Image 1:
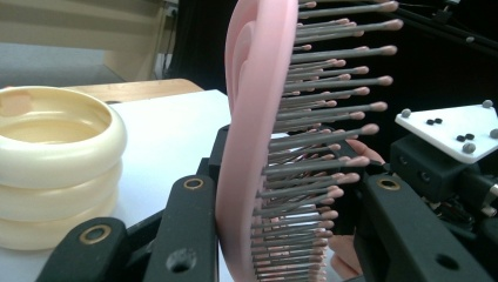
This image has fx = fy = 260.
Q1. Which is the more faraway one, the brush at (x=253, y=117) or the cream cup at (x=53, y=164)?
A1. The cream cup.

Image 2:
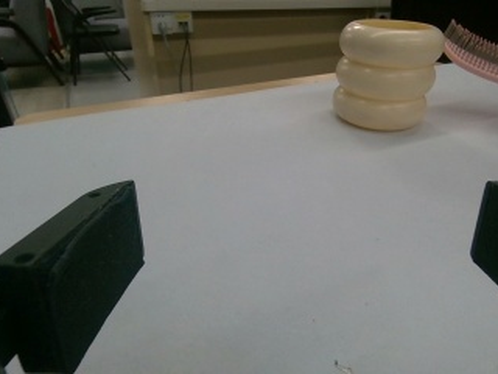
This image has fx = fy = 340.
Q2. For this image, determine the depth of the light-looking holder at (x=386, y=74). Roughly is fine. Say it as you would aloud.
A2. Three hundred nineteen millimetres.

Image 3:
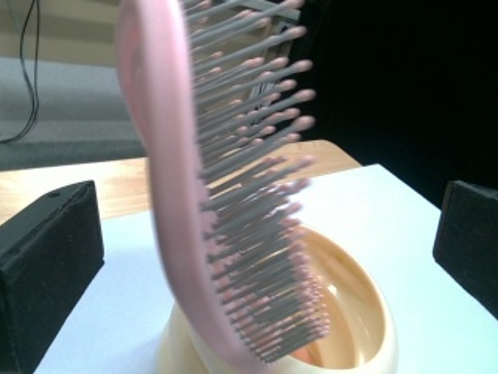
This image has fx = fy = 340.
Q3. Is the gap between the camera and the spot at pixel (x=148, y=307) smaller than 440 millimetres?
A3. Yes.

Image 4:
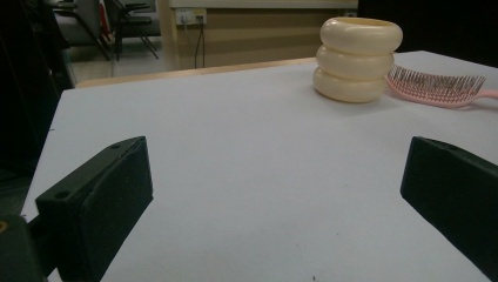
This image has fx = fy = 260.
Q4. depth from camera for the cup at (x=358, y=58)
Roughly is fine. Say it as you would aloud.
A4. Three hundred twenty millimetres.

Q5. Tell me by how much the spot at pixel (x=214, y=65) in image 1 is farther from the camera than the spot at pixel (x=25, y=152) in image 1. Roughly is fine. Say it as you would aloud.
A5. One thousand one hundred ninety-nine millimetres.

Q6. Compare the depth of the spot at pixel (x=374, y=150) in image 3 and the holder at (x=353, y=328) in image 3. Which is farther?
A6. The spot at pixel (x=374, y=150) in image 3.

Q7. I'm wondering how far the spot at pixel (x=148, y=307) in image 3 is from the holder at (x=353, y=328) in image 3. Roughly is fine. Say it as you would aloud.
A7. One hundred thirty-three millimetres.

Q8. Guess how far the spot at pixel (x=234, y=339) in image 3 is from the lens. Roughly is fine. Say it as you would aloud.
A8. Sixty-nine millimetres.

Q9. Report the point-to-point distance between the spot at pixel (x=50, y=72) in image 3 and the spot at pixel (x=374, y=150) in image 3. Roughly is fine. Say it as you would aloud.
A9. One thousand seven hundred thirty-four millimetres.

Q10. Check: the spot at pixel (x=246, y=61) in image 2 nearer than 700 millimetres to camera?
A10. No.

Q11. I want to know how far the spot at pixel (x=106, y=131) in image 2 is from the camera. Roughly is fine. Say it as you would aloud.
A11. Three hundred sixty-seven millimetres.

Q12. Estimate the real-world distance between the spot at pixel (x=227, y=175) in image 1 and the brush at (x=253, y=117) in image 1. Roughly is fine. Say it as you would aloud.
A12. Fifteen millimetres.

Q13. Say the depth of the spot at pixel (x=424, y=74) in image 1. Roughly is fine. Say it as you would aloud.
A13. Nine hundred fifty-four millimetres.

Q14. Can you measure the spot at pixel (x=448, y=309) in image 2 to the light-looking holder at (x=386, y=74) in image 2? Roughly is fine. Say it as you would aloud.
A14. Two hundred thirty-three millimetres.

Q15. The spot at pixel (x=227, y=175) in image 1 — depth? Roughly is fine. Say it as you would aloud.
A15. Sixty-two millimetres.

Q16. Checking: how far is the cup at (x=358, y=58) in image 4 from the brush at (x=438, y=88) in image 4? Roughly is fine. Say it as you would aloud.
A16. One hundred fifty-six millimetres.

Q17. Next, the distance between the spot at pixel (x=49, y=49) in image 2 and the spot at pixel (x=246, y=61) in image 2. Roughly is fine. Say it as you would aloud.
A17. Two thousand five hundred thirteen millimetres.

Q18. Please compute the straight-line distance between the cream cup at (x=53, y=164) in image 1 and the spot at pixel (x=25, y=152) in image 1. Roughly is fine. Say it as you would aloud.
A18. Sixteen millimetres.

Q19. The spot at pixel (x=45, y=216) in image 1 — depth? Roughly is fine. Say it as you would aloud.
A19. One hundred eighty millimetres.

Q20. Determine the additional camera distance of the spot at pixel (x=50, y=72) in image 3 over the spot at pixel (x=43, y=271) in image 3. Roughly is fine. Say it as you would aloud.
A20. One thousand seven hundred fifty-one millimetres.

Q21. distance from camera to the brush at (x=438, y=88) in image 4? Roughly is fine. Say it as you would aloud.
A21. Three hundred seventy-six millimetres.

